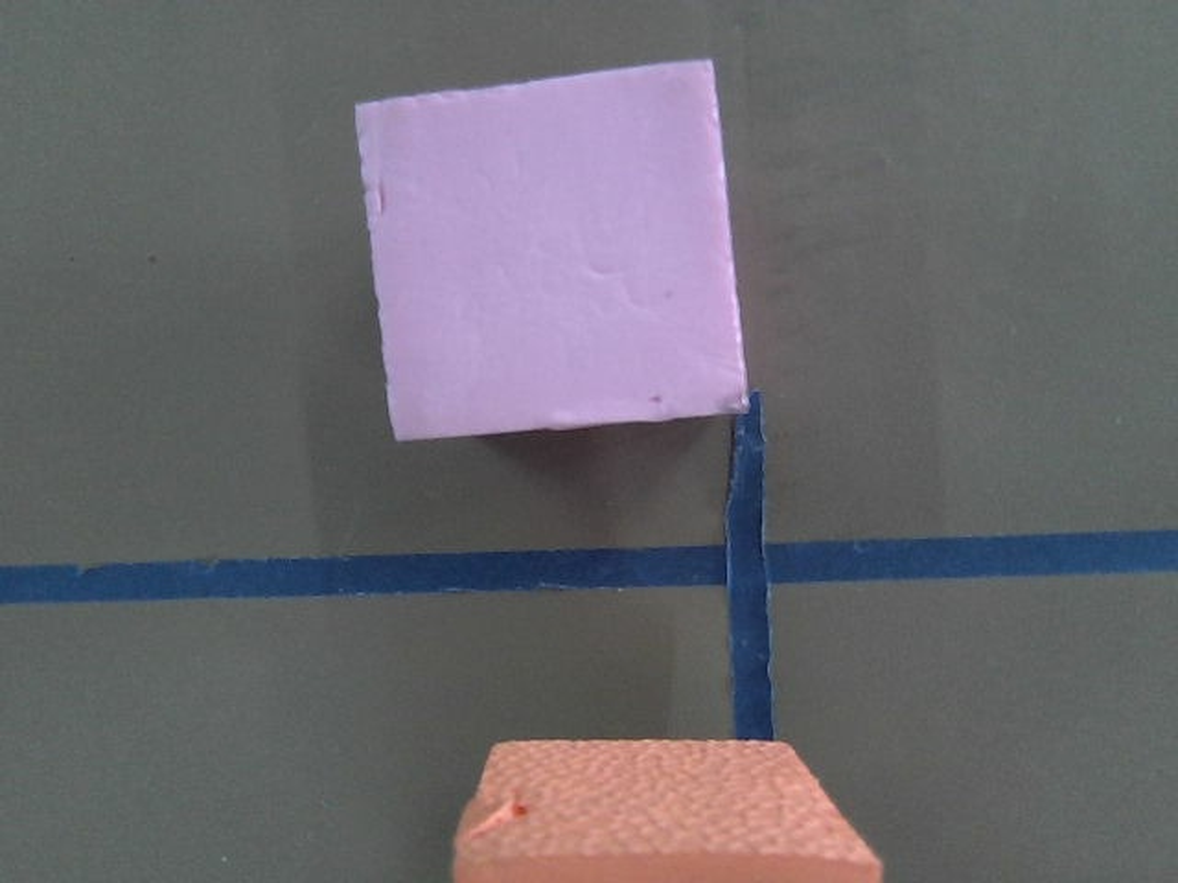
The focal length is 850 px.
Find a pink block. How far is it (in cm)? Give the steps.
Pixel: (554, 275)
Edge pixels: (374, 273), (729, 234)
Size in pixels = sqrt((729 - 374)^2 + (273 - 234)^2) = 357 px
True size: about 6.0 cm
Distance = focal length * true size / size in pixels = 850 * 6.0 / 357 = 14.3 cm
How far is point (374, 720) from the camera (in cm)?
20.9
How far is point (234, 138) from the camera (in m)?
0.205
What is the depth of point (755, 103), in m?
0.198
